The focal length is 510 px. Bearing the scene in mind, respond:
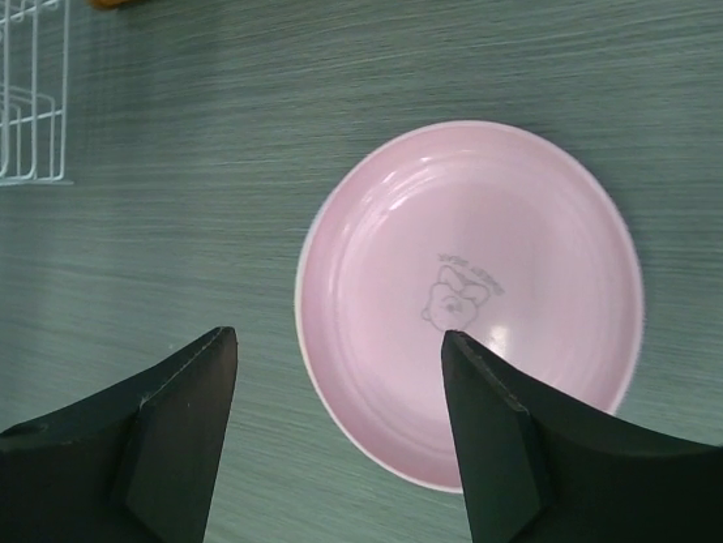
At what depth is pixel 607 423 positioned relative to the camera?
0.262 feet

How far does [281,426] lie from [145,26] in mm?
368

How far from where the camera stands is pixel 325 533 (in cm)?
35.6

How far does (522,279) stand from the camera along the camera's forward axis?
28.8 cm

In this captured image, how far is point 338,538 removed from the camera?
35.1 centimetres

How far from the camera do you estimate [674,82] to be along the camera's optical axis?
0.27 m

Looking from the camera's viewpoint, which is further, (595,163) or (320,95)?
(320,95)

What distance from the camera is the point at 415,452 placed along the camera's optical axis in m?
0.30

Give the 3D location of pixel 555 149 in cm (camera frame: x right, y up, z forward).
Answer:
(9.2, 5.8, 24.5)

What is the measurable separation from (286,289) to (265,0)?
222mm

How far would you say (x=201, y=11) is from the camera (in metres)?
0.42

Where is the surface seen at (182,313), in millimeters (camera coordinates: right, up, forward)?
(-151, -36, 423)

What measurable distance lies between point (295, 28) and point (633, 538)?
0.39 m

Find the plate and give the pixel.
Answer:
[475, 291]

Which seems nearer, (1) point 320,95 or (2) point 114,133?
(1) point 320,95

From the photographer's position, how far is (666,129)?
268 mm

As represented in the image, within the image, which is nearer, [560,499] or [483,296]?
[560,499]

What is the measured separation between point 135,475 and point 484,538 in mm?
70
